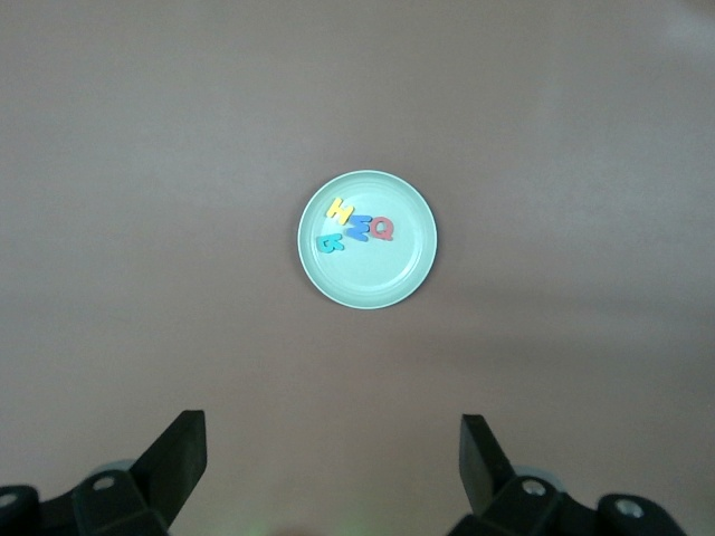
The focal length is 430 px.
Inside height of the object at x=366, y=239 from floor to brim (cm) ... 1.8 cm
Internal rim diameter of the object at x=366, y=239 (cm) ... 18.8 cm
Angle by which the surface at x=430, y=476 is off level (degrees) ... 0 deg
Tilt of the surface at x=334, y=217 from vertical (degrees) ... 84 deg
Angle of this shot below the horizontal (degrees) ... 83 deg
